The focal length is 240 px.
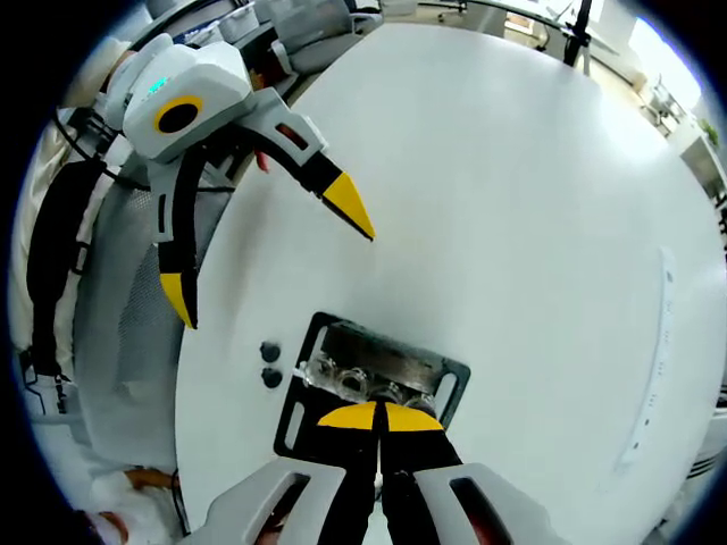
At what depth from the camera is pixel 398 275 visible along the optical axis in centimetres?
19.7

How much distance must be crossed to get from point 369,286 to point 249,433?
199 mm

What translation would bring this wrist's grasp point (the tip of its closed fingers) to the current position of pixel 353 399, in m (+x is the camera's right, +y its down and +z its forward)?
(-0.017, 0.007, 0.013)

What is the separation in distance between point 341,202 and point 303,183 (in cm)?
2.8

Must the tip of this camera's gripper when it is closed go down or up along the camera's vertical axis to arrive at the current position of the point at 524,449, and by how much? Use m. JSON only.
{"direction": "down", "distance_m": 0.084}

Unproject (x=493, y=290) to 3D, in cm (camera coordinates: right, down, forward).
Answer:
(9.8, 0.2, 18.1)

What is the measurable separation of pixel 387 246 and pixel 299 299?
9.0 centimetres

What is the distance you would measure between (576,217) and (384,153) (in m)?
0.213

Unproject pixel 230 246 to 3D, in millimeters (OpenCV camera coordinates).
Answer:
(-162, -46, 233)

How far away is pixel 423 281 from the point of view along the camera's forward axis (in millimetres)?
192

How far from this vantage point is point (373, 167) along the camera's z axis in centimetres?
21.9

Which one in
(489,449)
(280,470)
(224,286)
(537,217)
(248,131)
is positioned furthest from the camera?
(224,286)

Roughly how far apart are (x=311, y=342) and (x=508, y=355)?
0.540 ft

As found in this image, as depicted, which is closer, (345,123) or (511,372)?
(511,372)

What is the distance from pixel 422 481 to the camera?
1.93 inches

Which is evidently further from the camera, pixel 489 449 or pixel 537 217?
pixel 537 217

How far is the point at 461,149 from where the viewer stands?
8.18 inches

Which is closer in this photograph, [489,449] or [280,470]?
[280,470]

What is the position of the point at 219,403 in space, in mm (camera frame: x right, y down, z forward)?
(-172, 129, 205)

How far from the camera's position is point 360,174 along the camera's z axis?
22.0 centimetres

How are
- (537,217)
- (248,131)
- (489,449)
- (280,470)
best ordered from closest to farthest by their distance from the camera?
1. (280,470)
2. (248,131)
3. (489,449)
4. (537,217)

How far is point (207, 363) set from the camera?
215mm

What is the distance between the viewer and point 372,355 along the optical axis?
0.148 metres

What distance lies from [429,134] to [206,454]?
474mm

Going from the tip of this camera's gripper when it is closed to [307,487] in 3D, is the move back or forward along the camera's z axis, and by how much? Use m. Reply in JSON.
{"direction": "back", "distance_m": 0.081}

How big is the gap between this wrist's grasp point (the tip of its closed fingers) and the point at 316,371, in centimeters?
4.7

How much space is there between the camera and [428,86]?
0.233m
